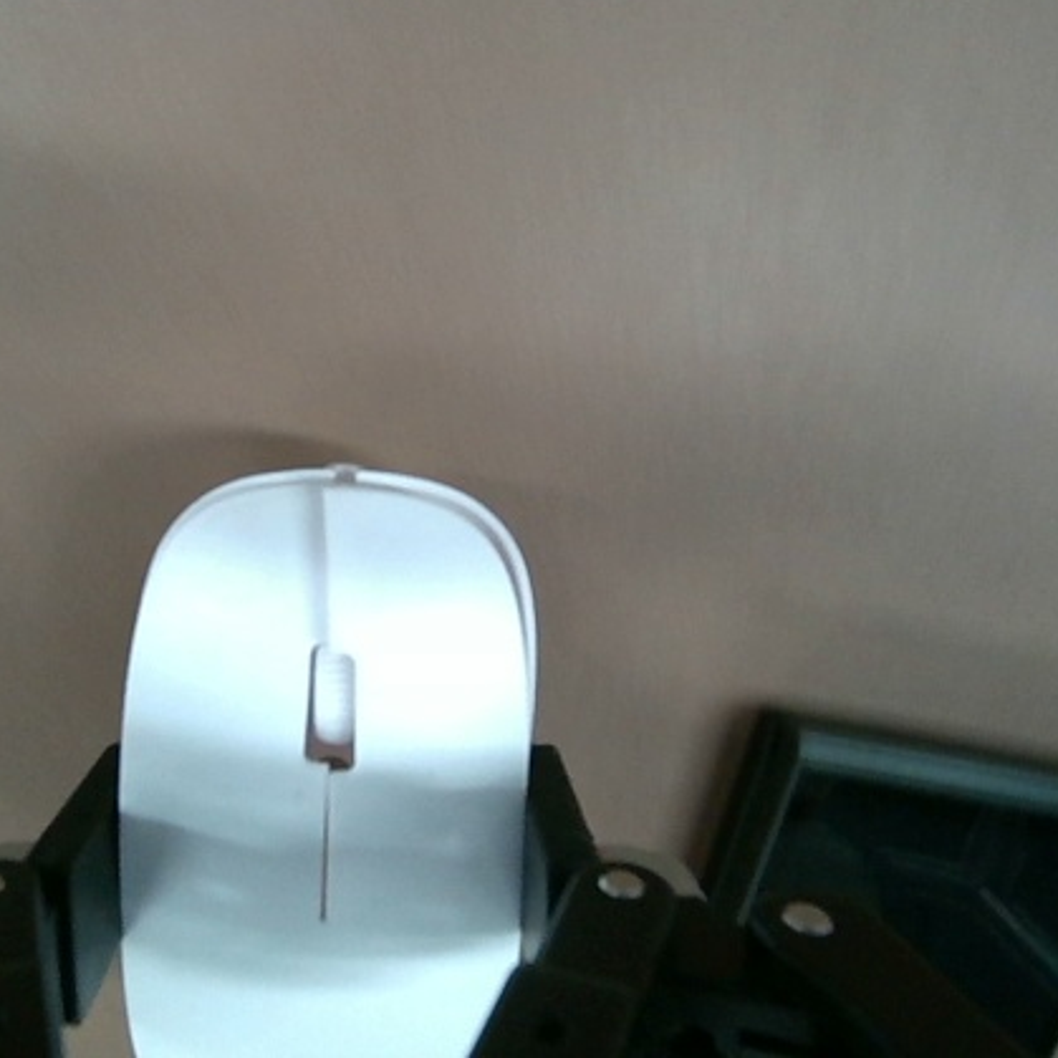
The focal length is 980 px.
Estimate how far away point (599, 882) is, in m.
0.117
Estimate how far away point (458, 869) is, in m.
0.137
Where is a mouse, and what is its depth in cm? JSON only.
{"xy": [329, 718], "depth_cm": 13.3}
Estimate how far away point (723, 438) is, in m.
0.172
